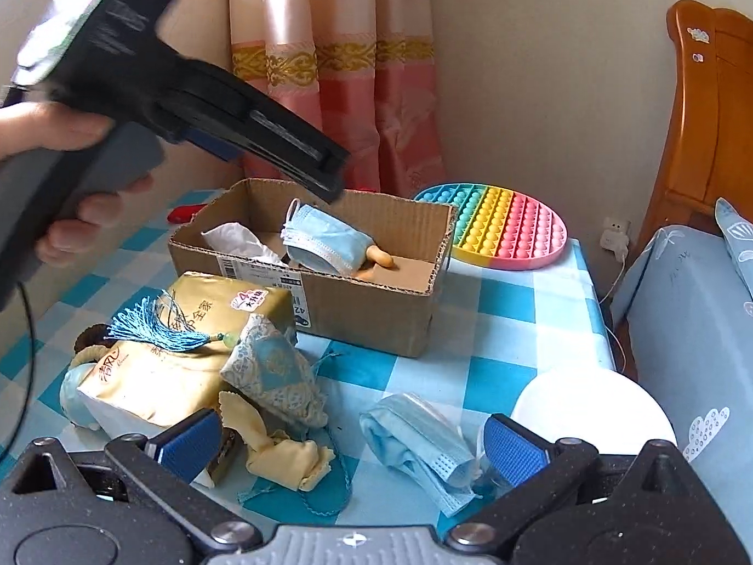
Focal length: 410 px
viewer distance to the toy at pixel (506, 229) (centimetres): 44.7
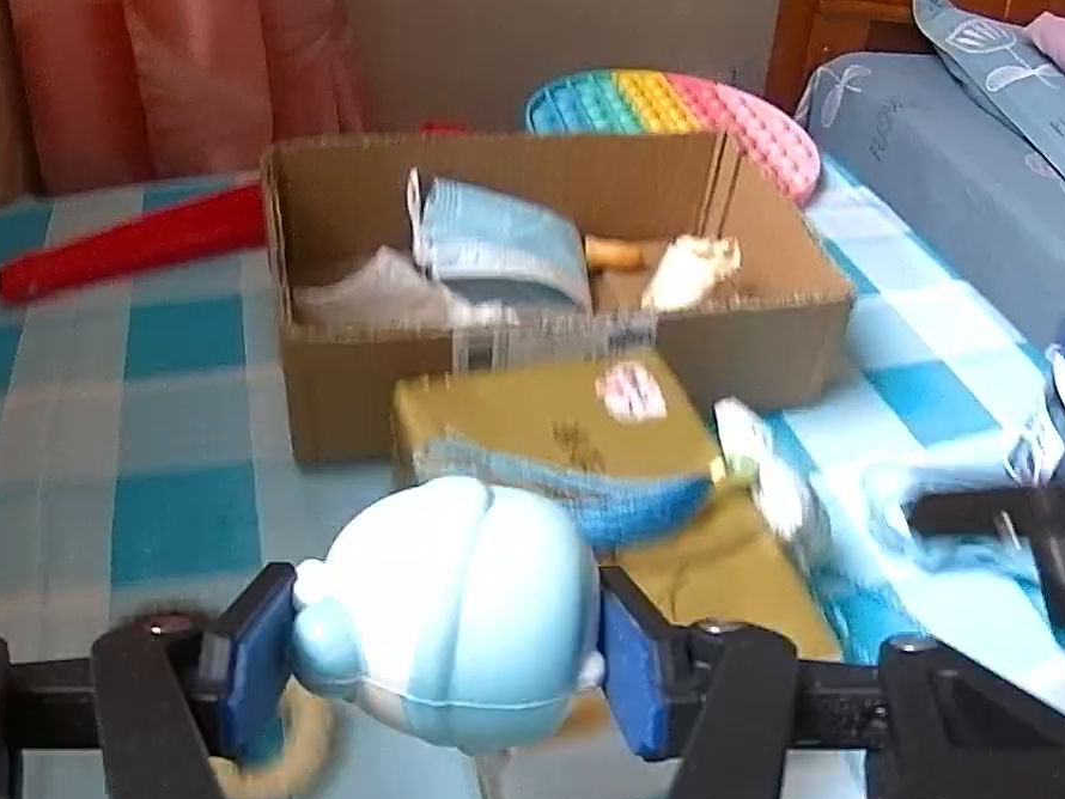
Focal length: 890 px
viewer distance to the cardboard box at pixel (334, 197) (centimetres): 40.6
